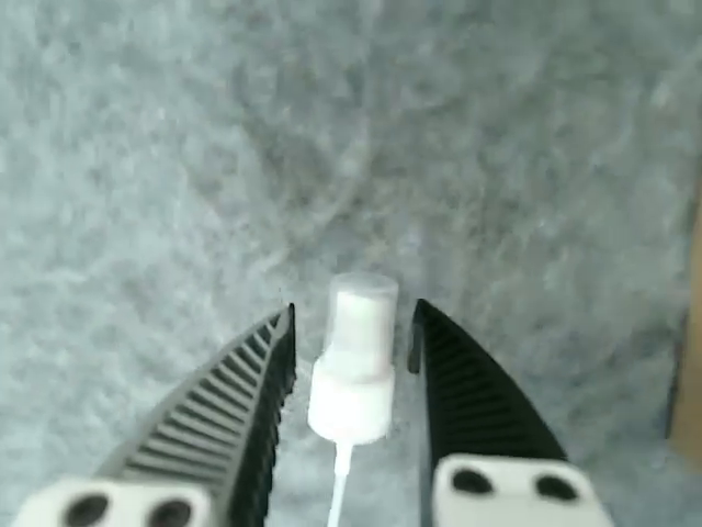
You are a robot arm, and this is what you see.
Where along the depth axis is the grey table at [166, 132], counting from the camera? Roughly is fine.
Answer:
5 in
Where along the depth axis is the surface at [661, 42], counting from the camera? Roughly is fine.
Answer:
4 in
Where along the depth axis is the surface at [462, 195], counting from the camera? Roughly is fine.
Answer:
5 in
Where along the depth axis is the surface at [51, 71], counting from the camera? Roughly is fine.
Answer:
5 in
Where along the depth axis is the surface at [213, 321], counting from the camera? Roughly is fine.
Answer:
5 in
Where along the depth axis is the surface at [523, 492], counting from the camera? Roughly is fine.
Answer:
3 in
